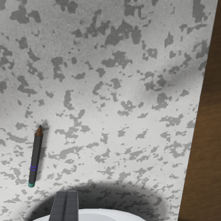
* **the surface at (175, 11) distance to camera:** 0.13 metres.
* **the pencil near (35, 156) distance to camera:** 0.17 metres.
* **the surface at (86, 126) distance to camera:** 0.17 metres.
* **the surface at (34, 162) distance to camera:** 0.17 metres.
